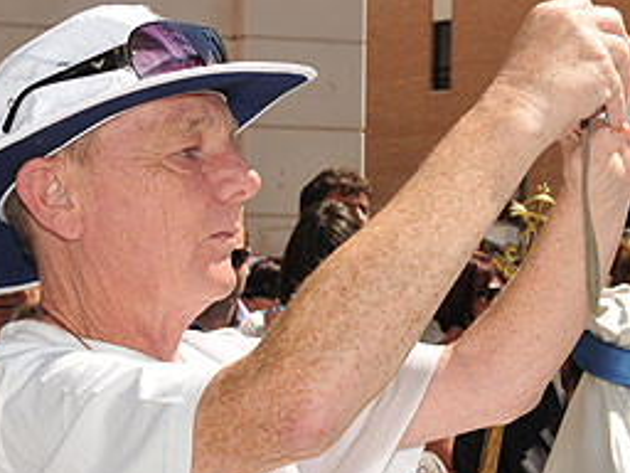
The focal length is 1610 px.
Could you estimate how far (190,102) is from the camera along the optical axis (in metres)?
1.98

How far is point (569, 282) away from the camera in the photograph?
2.06 metres

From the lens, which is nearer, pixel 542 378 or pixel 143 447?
pixel 143 447

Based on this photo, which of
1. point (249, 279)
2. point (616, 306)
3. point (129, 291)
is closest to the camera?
point (129, 291)

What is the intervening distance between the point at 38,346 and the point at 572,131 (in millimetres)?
722

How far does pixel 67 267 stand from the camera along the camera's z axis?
78.5 inches

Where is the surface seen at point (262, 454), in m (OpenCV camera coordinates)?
(-0.05, 0.22, 1.59)

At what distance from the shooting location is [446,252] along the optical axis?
1599 millimetres

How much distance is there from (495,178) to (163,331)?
0.53m

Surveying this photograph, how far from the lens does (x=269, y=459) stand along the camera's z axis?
160cm

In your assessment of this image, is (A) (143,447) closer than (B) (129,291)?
Yes

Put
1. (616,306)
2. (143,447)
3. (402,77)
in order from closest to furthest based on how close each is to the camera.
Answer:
(143,447), (616,306), (402,77)

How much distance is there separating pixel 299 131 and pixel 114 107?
8.06m

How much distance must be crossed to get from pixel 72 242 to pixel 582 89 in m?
0.65

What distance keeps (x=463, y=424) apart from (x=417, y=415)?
0.06 meters

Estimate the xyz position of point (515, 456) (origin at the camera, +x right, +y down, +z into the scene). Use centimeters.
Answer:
(61, 67, 489)

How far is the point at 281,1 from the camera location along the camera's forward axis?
9.85 m

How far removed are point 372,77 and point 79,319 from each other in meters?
31.5

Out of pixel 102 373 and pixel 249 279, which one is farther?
pixel 249 279

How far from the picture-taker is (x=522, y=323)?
6.82 feet

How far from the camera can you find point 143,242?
1938mm

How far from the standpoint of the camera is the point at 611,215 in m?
2.03

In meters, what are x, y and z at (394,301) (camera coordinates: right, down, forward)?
(0.08, 0.06, 1.57)
